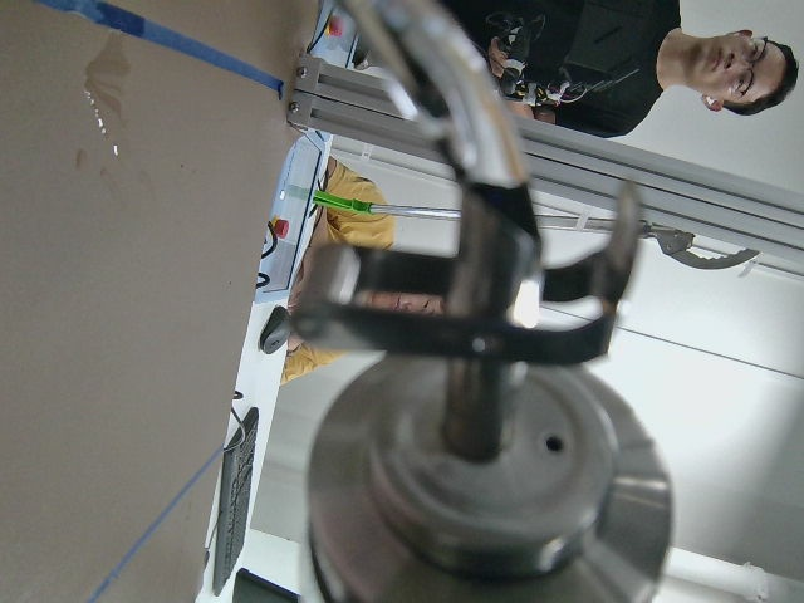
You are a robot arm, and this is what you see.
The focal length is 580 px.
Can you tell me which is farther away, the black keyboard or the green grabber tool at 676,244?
black keyboard

